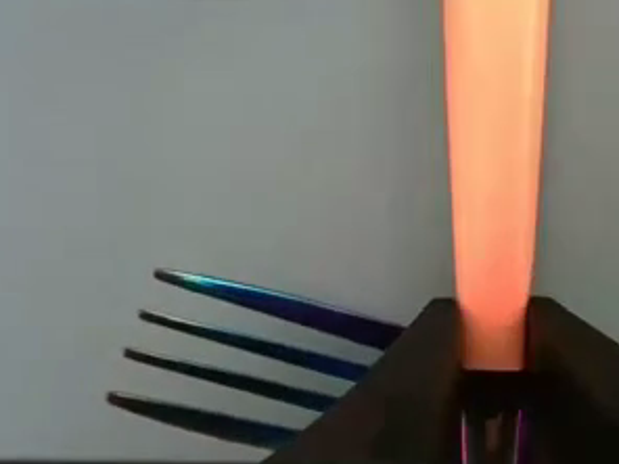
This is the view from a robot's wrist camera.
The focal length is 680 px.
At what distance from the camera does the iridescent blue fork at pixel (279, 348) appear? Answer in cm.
11 cm
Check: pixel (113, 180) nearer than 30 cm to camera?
Yep
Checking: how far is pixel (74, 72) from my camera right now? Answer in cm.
13 cm
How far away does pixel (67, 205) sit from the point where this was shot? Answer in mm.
124 mm
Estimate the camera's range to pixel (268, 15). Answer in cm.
12 cm
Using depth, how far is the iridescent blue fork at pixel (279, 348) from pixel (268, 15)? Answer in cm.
6 cm
